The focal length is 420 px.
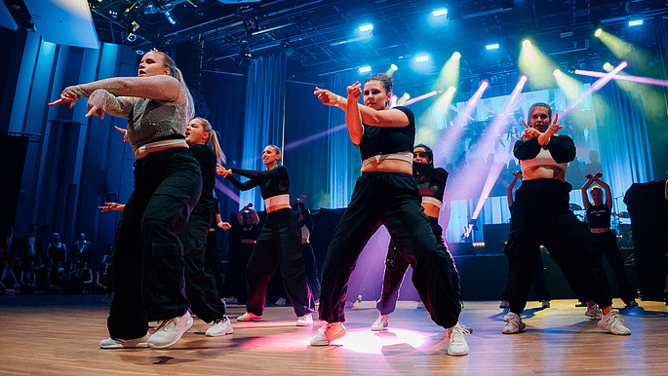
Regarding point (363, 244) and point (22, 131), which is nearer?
point (363, 244)

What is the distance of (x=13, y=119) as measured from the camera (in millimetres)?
13690

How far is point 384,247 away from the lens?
26.2 feet

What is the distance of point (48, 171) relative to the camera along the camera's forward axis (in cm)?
1372

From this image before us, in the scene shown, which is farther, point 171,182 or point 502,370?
point 171,182

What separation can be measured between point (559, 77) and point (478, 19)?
411 cm

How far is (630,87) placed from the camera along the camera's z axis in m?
12.4

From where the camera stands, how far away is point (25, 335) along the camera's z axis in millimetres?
3404

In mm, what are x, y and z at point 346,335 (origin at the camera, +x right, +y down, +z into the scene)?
(112, 1214, 3496)

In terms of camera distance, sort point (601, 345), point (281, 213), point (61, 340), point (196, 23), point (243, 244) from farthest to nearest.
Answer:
point (196, 23) → point (243, 244) → point (281, 213) → point (61, 340) → point (601, 345)

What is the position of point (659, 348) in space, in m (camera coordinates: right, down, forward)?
(1.92, 0.95, 2.39)

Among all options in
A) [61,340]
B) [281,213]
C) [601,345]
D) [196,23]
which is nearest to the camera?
[601,345]

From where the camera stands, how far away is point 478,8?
11057 mm

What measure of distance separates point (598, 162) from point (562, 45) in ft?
12.8

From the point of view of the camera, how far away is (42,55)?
14.1m

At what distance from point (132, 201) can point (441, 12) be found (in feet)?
35.2

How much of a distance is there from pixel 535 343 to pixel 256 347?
185 cm

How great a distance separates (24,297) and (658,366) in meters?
11.4

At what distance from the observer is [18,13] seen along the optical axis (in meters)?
12.5

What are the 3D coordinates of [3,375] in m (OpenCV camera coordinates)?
(-1.44, 0.82, 1.95)

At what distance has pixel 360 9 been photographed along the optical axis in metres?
11.3

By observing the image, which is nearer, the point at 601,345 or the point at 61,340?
the point at 601,345

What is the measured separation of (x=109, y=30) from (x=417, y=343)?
1463 cm
